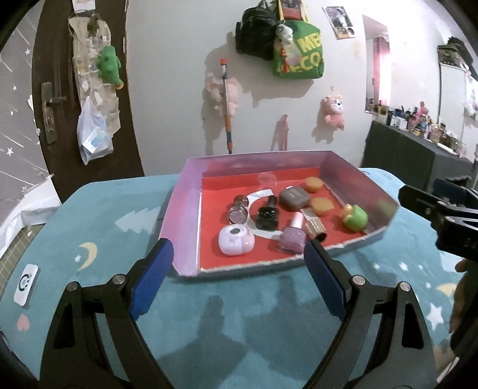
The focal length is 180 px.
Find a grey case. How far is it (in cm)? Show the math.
Location: (294, 197)
Endpoints: (278, 198), (310, 198)
Size in pixels = 310 − 278 = 32 px
Physical size ≈ 5.7 cm
Distance from the camera = focal length × physical size / size in pixels = 180 × 5.7 / 32 = 32.1 cm
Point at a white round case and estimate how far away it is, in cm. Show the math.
Location: (236, 244)
Endpoints: (218, 239), (254, 239)
Size in pixels = 254 − 218 = 36 px
Physical size ≈ 4.6 cm
Distance from the camera = focal length × physical size / size in pixels = 180 × 4.6 / 36 = 23.0 cm
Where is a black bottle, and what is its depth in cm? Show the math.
Location: (267, 214)
Endpoints: (258, 211), (279, 214)
Size in pixels = √((279 − 258)² + (214 − 211)²) = 21 px
Physical size ≈ 3.2 cm
Distance from the camera = focal length × physical size / size in pixels = 180 × 3.2 / 21 = 27.4 cm
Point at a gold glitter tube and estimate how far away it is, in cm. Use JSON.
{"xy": [315, 230], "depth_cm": 23.4}
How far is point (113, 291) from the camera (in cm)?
5.7
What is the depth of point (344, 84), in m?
1.005
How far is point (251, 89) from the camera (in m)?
1.056
